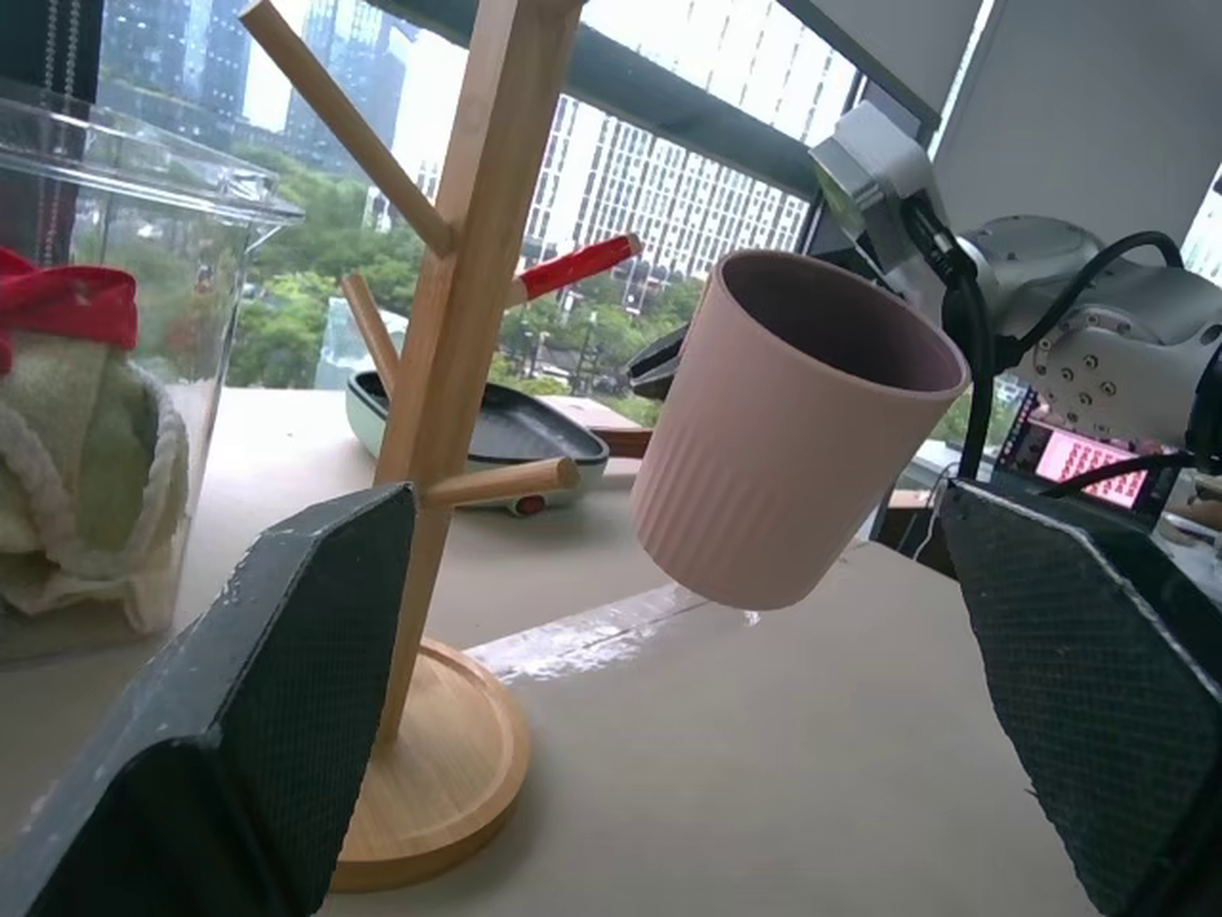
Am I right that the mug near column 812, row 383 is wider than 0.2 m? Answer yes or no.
No
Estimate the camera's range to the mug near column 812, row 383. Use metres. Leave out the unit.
0.198
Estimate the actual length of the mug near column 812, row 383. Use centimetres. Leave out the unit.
11.8
